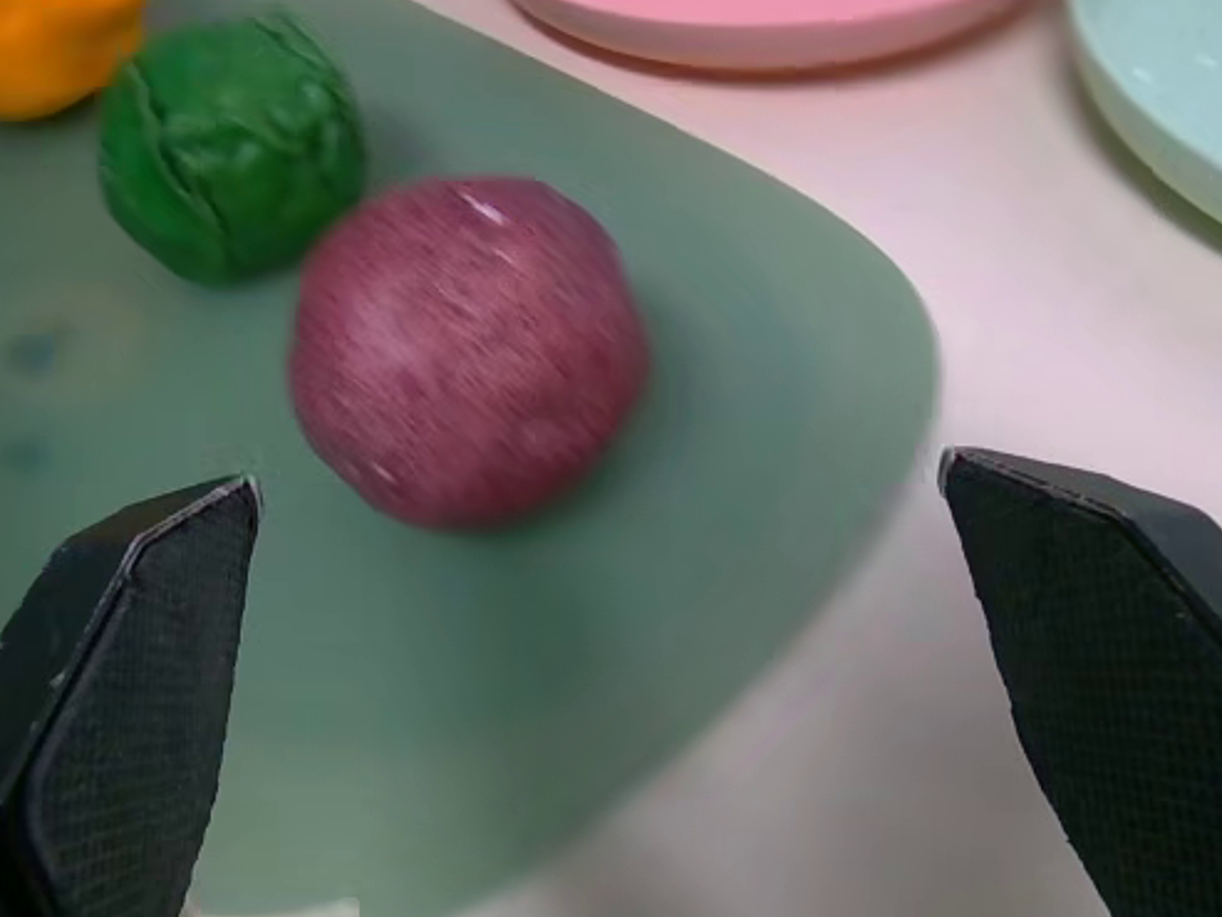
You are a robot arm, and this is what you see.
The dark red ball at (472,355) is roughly 6cm across.
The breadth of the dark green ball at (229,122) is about 6cm.
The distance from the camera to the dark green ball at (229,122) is 20cm.
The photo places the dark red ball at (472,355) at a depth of 15cm.
